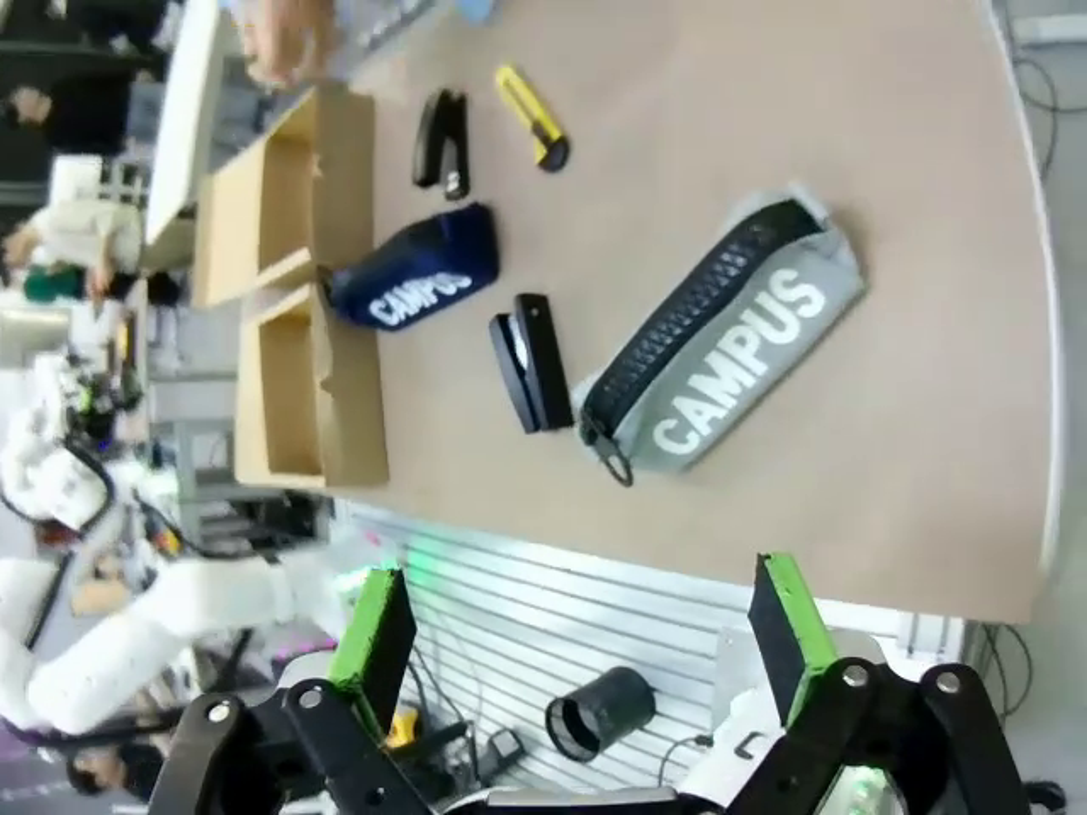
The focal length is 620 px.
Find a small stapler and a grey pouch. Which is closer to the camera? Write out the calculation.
Small stapler: pixel (522, 335), depth ≈ 51.5 cm
Grey pouch: pixel (778, 279), depth ≈ 34.1 cm
Comparison: 34.1 < 51.5
Closer: grey pouch
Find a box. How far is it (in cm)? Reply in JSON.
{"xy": [303, 454], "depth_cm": 84.0}
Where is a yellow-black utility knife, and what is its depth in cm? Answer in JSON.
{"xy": [549, 140], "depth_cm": 50.6}
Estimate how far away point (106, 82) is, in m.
4.66
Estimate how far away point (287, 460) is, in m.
0.82
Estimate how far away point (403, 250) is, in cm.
54.5
